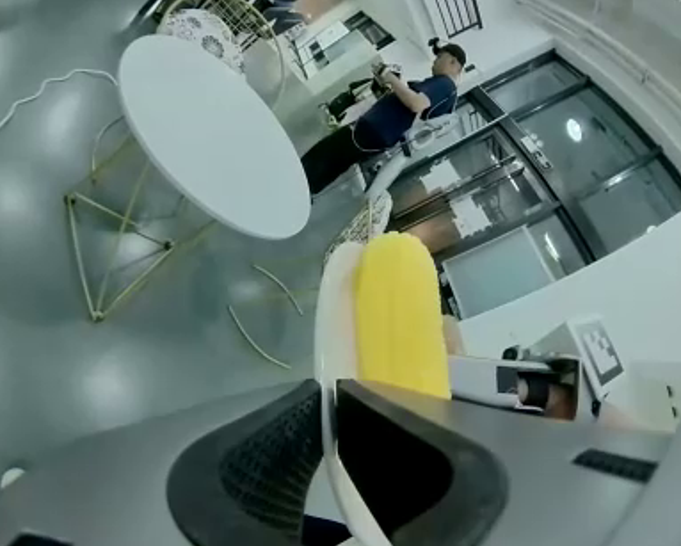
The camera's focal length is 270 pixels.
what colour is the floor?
grey, slightly greenish

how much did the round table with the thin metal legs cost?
i can't tell what it cost from a photo.

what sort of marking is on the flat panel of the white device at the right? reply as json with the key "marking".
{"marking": "black and white blocky squares"}

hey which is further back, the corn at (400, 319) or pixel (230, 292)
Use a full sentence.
Of the corn at (400, 319) and pixel (230, 292), the more distant from the viewpoint is pixel (230, 292).

